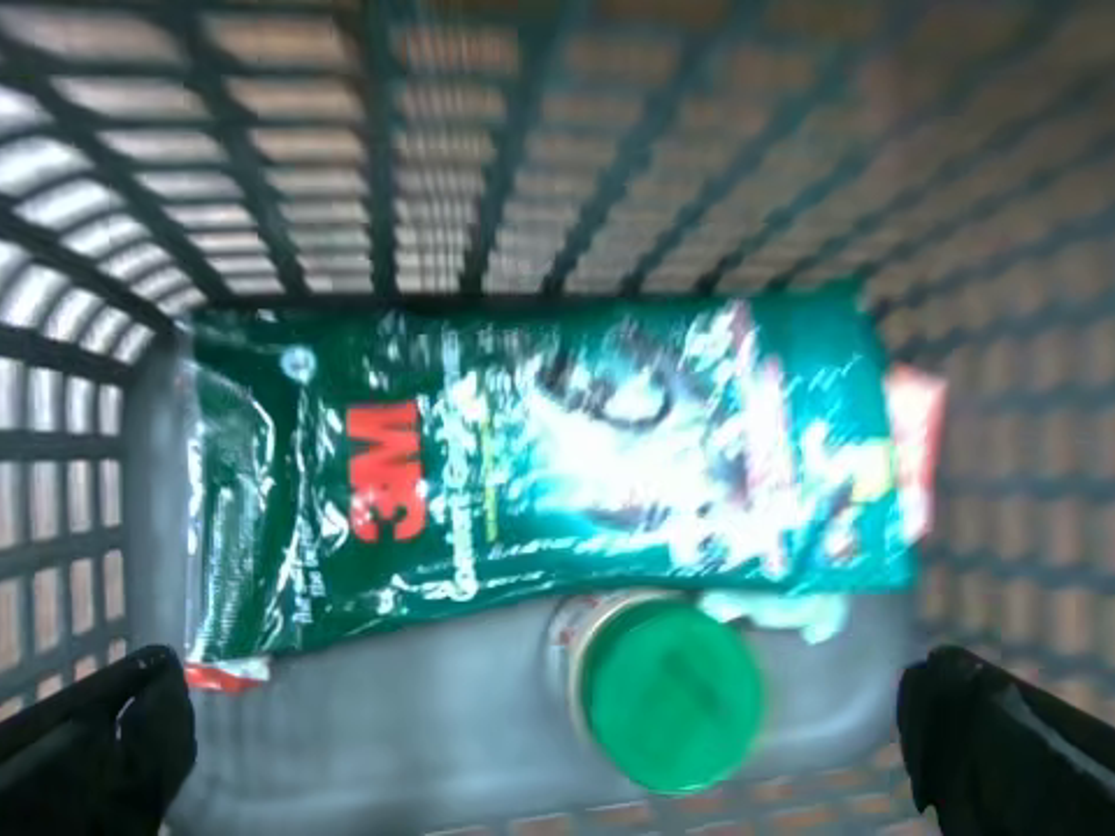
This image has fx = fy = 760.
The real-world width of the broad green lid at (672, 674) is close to 0.066 m.
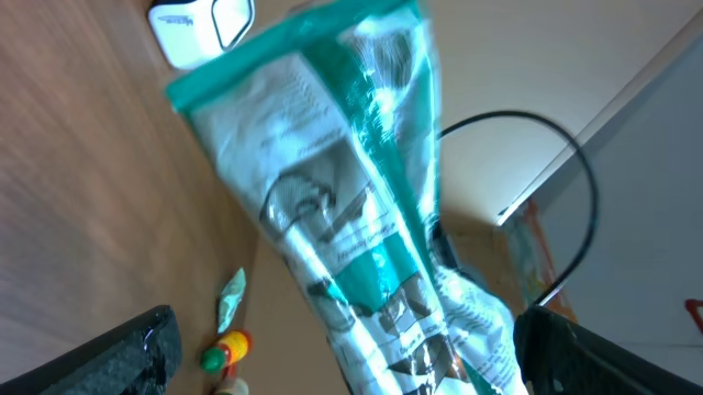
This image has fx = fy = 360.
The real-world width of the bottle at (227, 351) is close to 0.052 m.
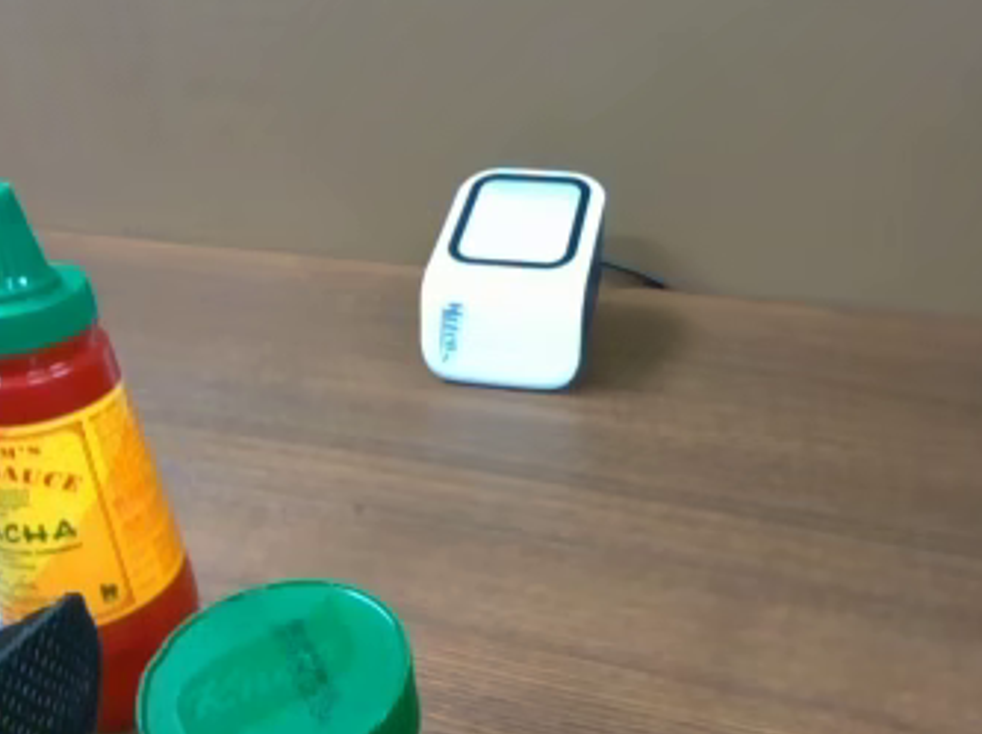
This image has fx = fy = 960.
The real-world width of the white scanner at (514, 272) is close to 0.094 m.
